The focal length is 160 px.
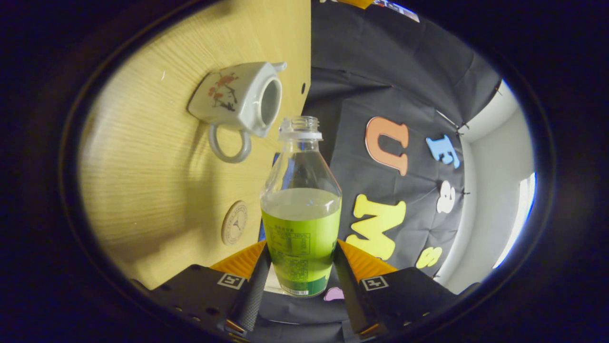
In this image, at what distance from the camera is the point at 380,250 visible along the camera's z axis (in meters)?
0.62

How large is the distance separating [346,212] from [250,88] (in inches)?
26.25

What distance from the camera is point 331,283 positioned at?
55.5 cm

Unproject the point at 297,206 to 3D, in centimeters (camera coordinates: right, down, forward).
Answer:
(-0.5, 2.3, 9.7)

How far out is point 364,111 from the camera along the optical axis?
74.6cm

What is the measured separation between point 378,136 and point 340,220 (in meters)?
0.53

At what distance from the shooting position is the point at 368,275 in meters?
0.07

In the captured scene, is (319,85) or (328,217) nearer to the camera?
(328,217)

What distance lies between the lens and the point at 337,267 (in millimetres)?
111

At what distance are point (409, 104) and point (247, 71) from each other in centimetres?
118.3

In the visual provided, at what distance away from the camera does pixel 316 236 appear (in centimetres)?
9.8

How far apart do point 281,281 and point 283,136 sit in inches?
6.13

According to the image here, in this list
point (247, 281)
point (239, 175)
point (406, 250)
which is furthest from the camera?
point (406, 250)

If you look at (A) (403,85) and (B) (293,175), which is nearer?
(B) (293,175)

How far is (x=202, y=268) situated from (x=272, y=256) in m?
0.06

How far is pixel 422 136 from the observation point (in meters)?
0.79

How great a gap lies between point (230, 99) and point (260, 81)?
0.072 ft

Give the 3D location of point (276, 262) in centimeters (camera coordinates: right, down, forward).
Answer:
(-2.6, 8.7, 11.2)

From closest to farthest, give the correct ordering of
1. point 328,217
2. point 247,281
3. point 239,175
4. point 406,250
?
1. point 247,281
2. point 328,217
3. point 239,175
4. point 406,250

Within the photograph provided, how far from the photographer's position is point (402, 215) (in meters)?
0.68

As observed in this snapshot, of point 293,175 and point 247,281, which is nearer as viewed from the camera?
point 247,281

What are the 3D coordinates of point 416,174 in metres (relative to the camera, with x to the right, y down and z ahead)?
(0.651, -0.004, 0.734)

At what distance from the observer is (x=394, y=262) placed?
2.028 ft
